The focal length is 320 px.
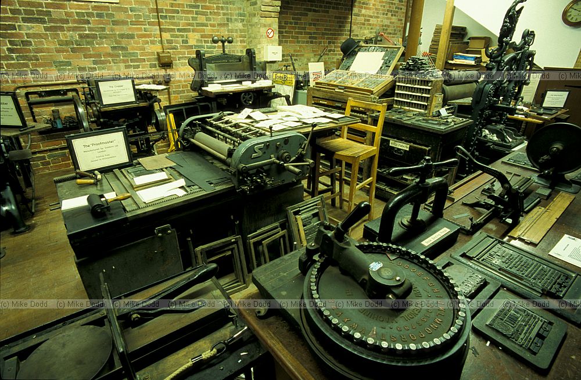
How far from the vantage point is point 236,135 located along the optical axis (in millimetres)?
2352

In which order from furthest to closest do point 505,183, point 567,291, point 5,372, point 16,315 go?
point 16,315 > point 505,183 > point 567,291 > point 5,372

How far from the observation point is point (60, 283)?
8.18 feet

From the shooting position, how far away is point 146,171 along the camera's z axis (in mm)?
2270

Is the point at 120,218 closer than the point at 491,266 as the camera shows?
No

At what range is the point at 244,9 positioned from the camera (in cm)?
541

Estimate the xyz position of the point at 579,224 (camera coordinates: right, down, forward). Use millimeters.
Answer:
(1466, 175, 1608)

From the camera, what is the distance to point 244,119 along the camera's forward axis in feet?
9.15

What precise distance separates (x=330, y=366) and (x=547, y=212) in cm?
163

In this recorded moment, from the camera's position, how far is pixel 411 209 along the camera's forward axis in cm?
148

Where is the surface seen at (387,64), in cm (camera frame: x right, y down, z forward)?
(125, -160, 406)

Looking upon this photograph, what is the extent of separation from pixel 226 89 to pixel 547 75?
183 inches

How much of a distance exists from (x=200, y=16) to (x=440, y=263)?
5.23 meters

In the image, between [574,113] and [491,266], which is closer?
[491,266]

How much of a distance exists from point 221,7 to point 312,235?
441 cm

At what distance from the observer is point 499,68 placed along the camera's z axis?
3.27m

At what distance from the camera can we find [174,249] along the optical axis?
6.47 feet

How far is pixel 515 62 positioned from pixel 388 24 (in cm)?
476

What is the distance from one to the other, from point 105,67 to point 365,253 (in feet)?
16.0

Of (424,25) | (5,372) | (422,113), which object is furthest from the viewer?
(424,25)

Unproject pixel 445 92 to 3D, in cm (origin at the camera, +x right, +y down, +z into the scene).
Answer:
(183, -116, 374)

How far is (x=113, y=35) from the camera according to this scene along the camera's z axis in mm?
4418
